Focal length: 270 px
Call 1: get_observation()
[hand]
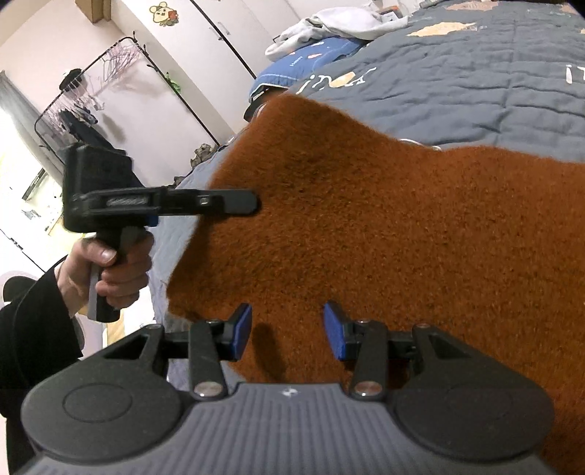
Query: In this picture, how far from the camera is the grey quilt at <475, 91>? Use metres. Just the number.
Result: 0.228
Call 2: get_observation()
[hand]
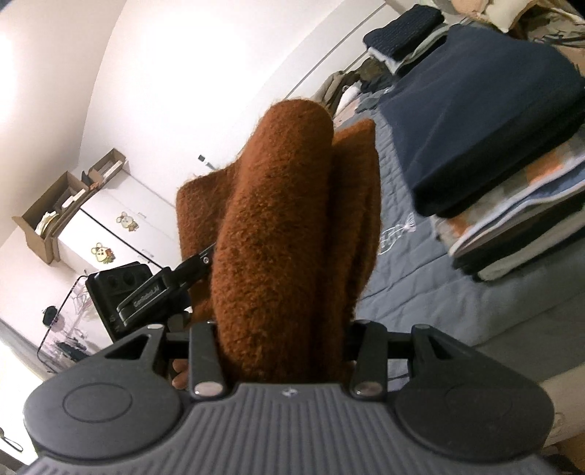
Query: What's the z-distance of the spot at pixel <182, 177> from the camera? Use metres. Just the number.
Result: 2.542
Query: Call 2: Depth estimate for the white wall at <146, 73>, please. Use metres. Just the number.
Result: 1.733
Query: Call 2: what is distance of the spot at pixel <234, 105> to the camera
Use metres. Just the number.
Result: 1.874
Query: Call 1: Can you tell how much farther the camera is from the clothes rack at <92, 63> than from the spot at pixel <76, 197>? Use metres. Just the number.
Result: 1.098
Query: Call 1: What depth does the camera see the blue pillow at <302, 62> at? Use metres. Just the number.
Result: 0.772
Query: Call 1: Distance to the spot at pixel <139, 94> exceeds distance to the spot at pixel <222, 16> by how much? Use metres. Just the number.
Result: 0.269
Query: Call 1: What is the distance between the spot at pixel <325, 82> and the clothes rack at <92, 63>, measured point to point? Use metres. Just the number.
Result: 1.966
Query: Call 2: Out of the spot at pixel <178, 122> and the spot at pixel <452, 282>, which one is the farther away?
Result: spot at pixel <178, 122>
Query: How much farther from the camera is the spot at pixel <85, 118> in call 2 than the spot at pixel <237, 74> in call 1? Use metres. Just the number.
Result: 0.425
